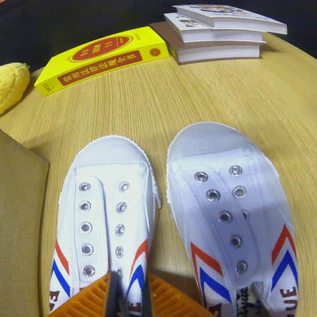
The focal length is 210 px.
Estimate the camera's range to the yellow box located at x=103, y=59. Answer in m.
0.330 metres.
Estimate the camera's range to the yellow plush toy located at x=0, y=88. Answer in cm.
32.6 centimetres.
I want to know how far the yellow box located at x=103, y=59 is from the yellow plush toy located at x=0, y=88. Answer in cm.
23.2 centimetres.
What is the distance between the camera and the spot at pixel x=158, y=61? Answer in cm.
34.6 centimetres.
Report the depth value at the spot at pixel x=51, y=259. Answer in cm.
16.5 centimetres.
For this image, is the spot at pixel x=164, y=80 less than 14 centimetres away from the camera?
No.
